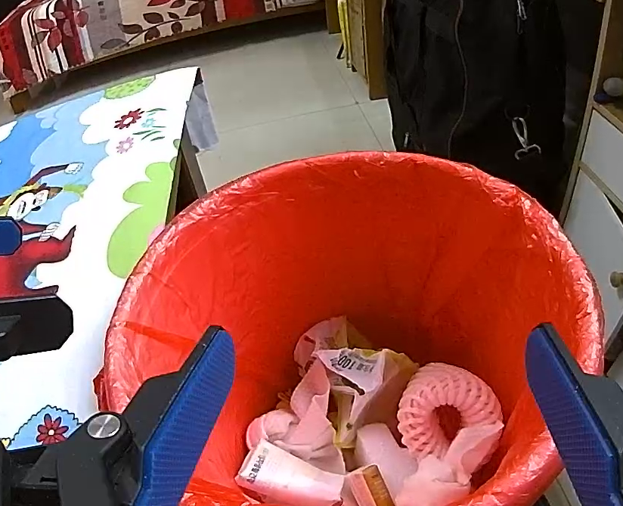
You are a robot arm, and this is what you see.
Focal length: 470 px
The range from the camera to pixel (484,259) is 0.292 meters.
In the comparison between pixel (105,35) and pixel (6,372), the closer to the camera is pixel (6,372).
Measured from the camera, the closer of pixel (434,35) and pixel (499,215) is pixel (499,215).
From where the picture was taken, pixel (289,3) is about 2.072 meters away.
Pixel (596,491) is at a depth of 0.063 meters.
